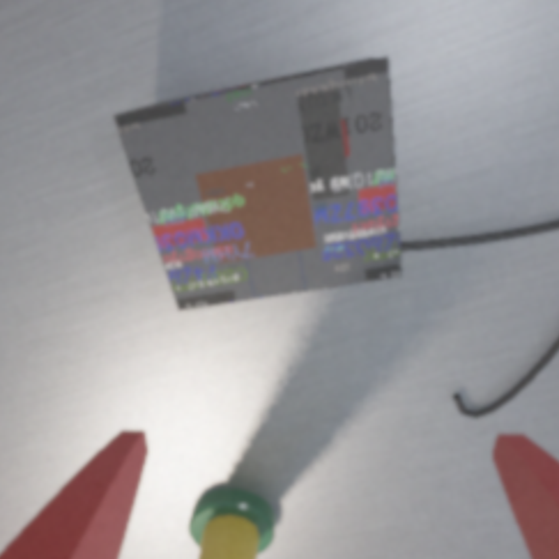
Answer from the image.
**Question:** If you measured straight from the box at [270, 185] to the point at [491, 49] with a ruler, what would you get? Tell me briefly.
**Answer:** ~0.159 m

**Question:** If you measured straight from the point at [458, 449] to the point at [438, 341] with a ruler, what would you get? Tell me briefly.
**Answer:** ~0.122 m

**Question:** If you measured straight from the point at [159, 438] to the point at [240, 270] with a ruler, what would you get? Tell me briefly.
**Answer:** ~0.234 m

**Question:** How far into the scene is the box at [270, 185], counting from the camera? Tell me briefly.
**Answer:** Depth: 0.254 m.

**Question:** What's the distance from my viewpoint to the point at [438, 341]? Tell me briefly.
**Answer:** 0.371 m or so.

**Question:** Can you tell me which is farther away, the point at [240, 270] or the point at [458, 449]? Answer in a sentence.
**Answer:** It's the point at [458, 449].

